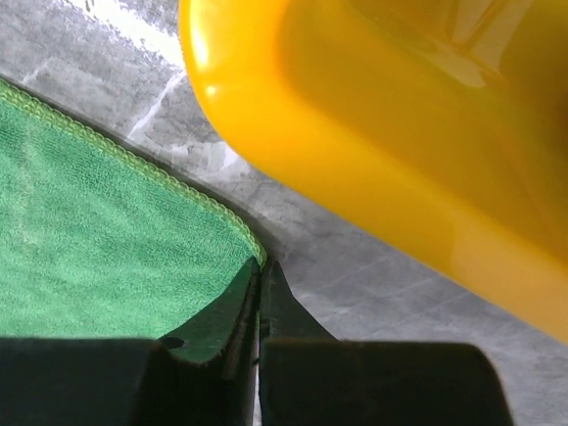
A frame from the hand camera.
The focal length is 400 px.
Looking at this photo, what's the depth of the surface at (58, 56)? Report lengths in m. 0.115 meters
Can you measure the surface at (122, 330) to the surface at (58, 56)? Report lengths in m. 0.125 meters
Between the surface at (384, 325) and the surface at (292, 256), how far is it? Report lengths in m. 0.049 meters
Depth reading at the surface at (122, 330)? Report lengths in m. 0.187 meters
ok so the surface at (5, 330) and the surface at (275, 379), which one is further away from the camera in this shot The surface at (5, 330)
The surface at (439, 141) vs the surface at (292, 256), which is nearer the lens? The surface at (439, 141)
